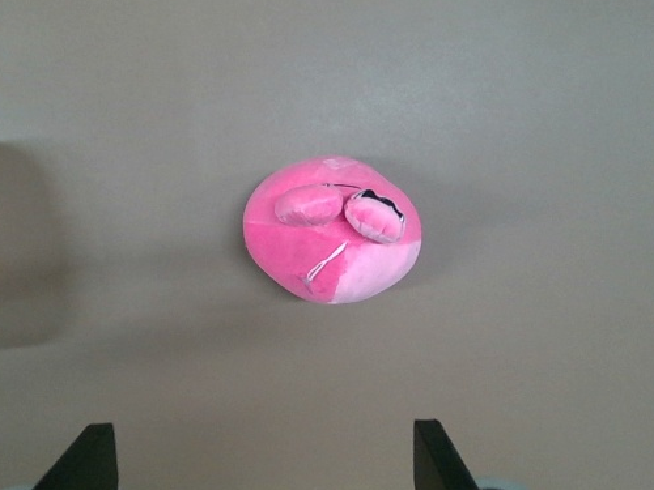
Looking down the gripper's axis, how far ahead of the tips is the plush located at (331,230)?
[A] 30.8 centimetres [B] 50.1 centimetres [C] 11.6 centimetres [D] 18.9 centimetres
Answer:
A
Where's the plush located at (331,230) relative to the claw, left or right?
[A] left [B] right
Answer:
B
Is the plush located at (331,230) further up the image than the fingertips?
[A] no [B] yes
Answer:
B
